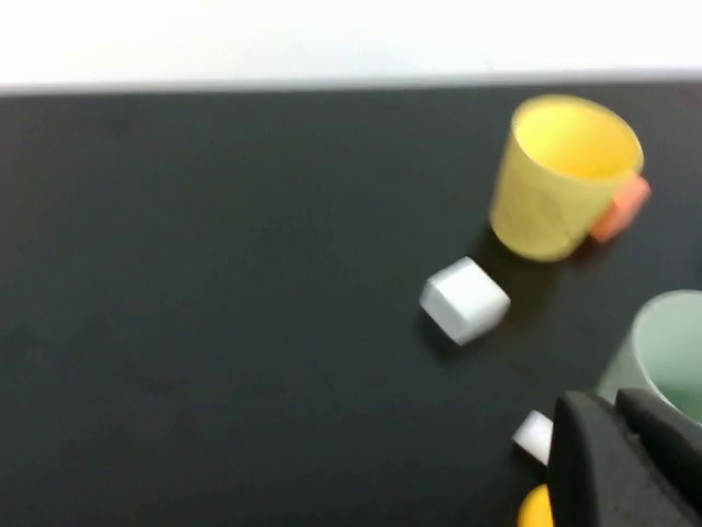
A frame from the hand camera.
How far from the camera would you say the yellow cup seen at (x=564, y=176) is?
About 38.3 cm
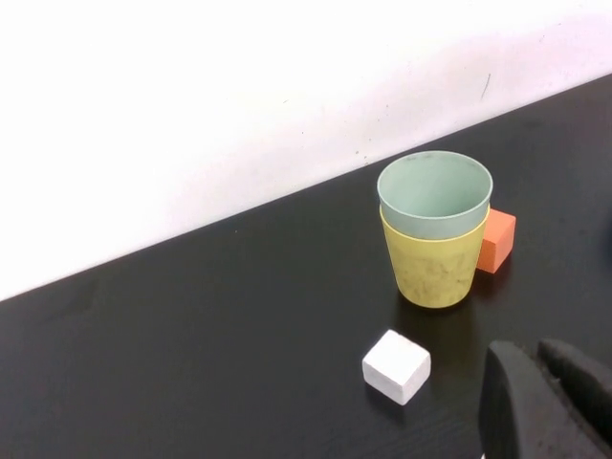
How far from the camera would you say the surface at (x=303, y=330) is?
About 47.6 cm
